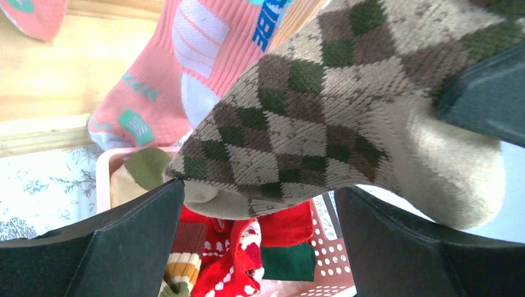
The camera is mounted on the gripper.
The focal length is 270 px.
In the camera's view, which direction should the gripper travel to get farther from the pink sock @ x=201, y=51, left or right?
right
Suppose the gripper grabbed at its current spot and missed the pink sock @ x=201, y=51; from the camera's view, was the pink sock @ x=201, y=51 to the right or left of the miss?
left
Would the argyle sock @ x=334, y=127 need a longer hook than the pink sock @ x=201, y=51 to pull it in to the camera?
no
